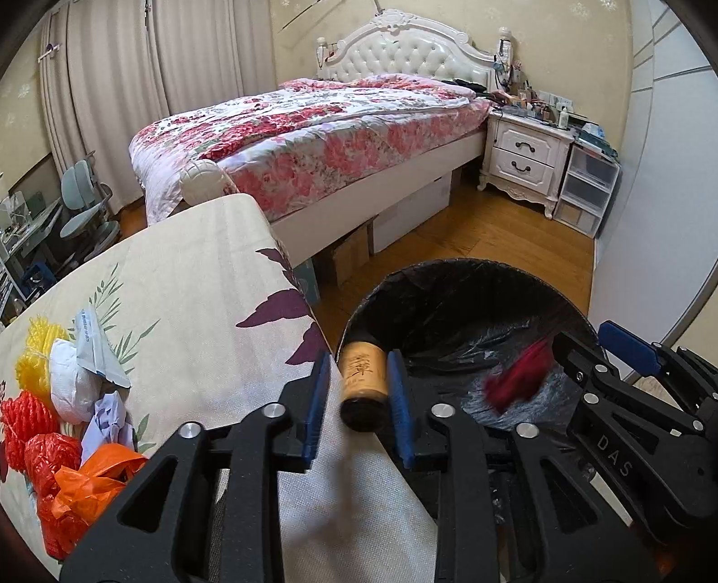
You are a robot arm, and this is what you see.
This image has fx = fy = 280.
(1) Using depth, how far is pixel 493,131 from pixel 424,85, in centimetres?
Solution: Around 50.0 centimetres, point to point.
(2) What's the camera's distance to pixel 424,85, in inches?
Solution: Pixel 424,85 sits about 47.8 inches away.
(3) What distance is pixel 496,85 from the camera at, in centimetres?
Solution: Pixel 496,85 sits about 137.2 centimetres away.
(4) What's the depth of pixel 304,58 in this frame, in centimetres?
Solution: Maybe 228.3 centimetres.
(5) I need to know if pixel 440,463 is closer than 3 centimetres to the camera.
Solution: no
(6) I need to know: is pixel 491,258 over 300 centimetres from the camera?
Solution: no
